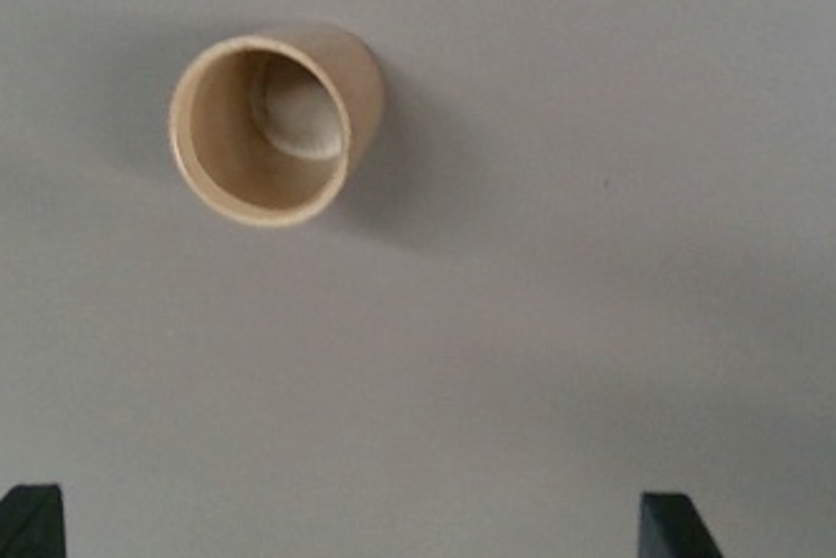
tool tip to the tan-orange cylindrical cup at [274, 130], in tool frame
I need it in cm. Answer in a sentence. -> The three-part move needed to put the fingertips on the tan-orange cylindrical cup at [274, 130] is 6.7 cm left, 3.3 cm up and 36.5 cm forward.
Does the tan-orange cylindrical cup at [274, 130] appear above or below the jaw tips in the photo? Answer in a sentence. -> The tan-orange cylindrical cup at [274, 130] appears above the jaw tips in the photo.
